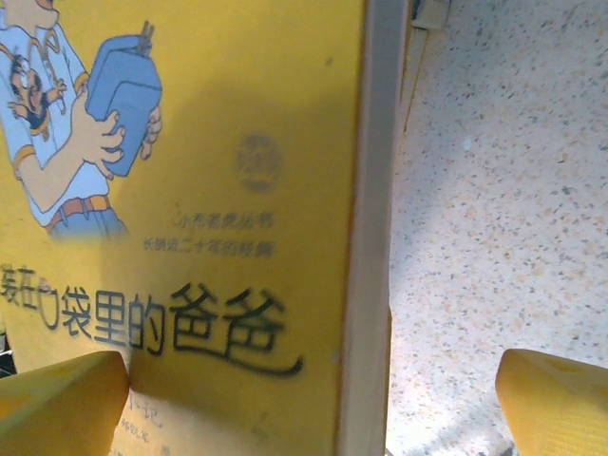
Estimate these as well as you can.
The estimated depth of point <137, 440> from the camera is 9.9cm.
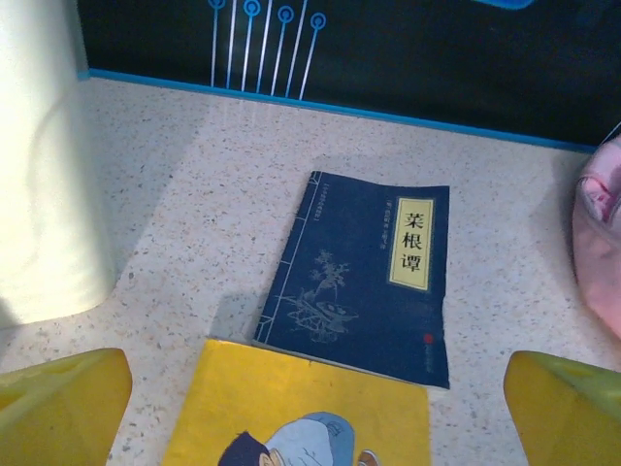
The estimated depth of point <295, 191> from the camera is 35.7cm.
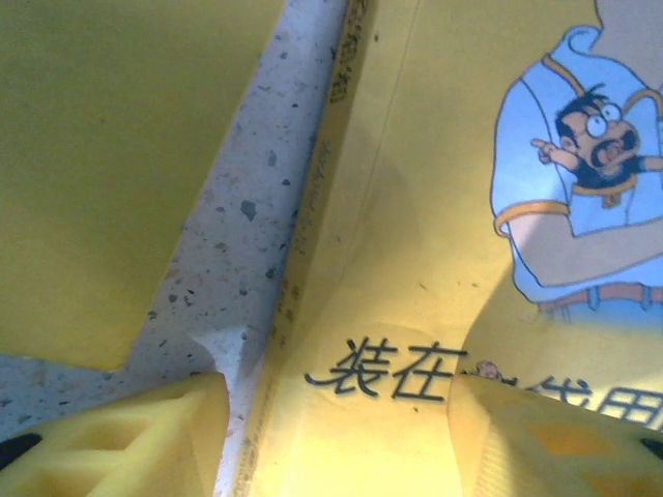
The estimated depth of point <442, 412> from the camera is 10.2cm.
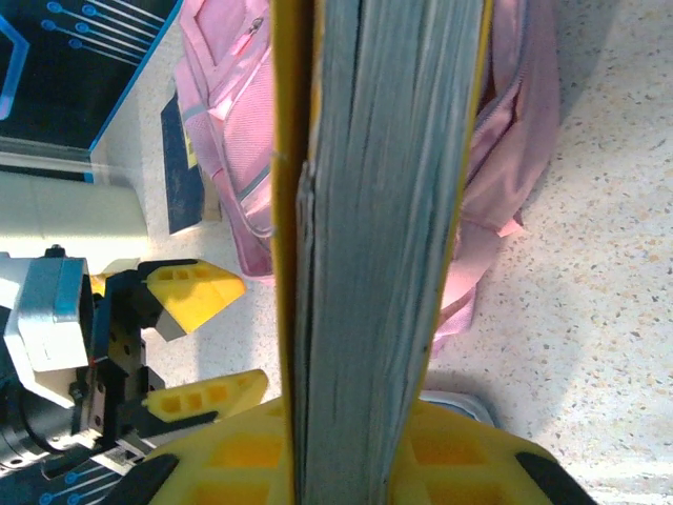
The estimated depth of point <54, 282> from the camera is 18.8cm.
